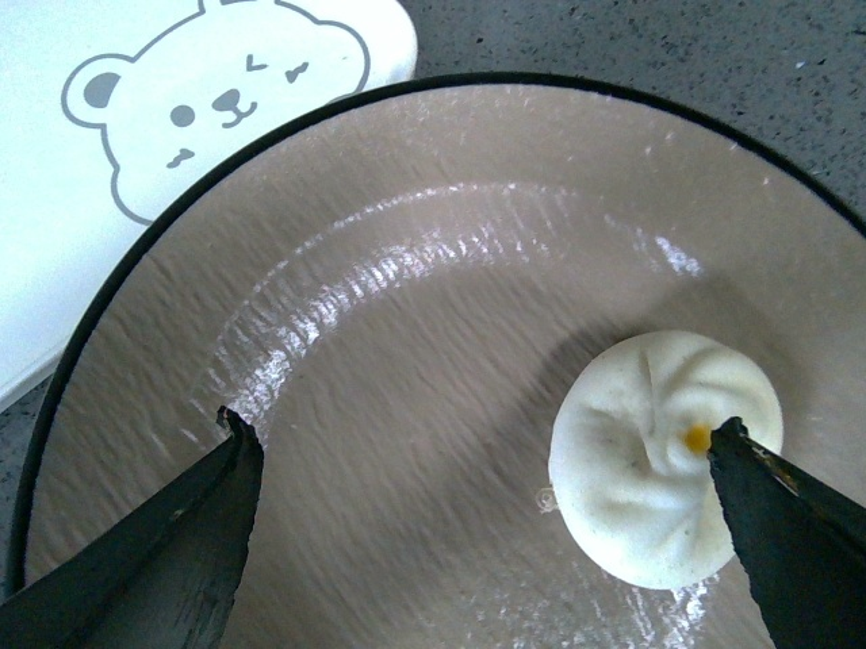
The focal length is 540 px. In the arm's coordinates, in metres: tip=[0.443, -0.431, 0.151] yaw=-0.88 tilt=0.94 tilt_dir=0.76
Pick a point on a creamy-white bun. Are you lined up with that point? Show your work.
Creamy-white bun: pixel (632, 487)
Where the gripper would land if it went straight down: (476, 482)
Error right in the image: about 0.034 m
Error up in the image: about -0.005 m
Image right, in the arm's axes = (cos(yaw), sin(yaw)) = (cos(-0.88), sin(-0.88)) = (0.637, -0.771)
Image up, in the arm's axes = (-sin(yaw), cos(yaw)) = (0.771, 0.637)
Move = error right * image right + error up * image up = 0.034 * (0.637, -0.771) + (-0.005) * (0.771, 0.637) = (0.018, -0.029) m
Target = tip + move = (0.443, -0.431) + (0.018, -0.029) = (0.461, -0.460) m
Distance to move = sqrt(0.018^2 + (-0.029)^2) = 0.034 m
Lined up (within 0.02 m)? 0.034 >= 0.02, so no
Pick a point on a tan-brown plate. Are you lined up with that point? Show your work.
Tan-brown plate: pixel (393, 283)
Where the gripper would land if it went straight down: (476, 482)
Error right in the image: about -0.023 m
Error up in the image: about 0.054 m
Image right, in the arm's axes = (cos(yaw), sin(yaw)) = (cos(-0.88), sin(-0.88)) = (0.637, -0.771)
Image up, in the arm's axes = (-sin(yaw), cos(yaw)) = (0.771, 0.637)
Move = error right * image right + error up * image up = -0.023 * (0.637, -0.771) + 0.054 * (0.771, 0.637) = (0.027, 0.052) m
Target = tip + move = (0.443, -0.431) + (0.027, 0.052) = (0.470, -0.379) m
Distance to move = sqrt(0.027^2 + 0.052^2) = 0.059 m
Lined up (within 0.02 m)? 0.059 >= 0.02, so no
